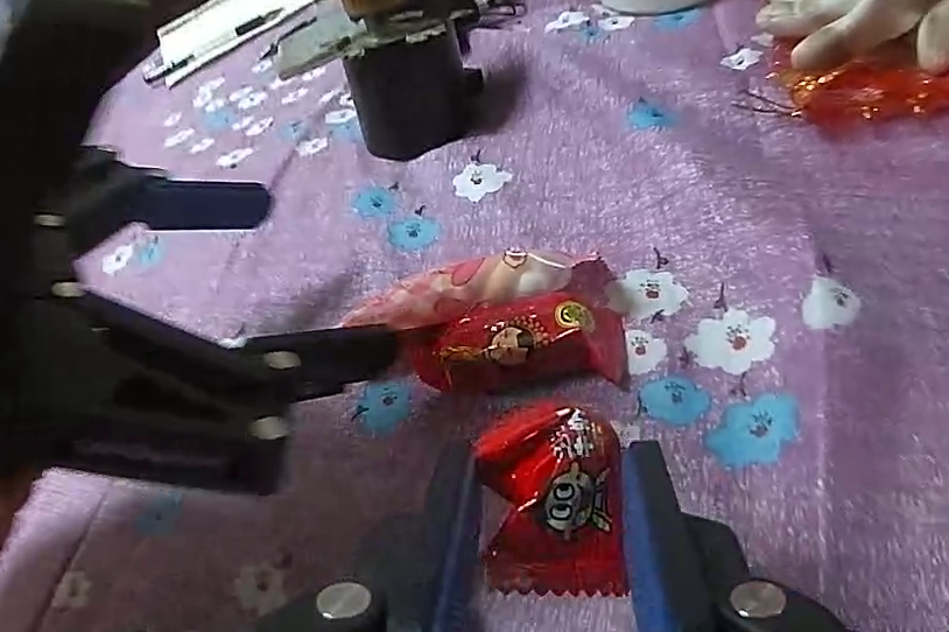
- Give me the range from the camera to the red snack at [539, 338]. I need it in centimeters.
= 21.0
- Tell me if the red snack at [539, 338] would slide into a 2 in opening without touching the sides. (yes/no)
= Yes.
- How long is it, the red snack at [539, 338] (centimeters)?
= 6.7
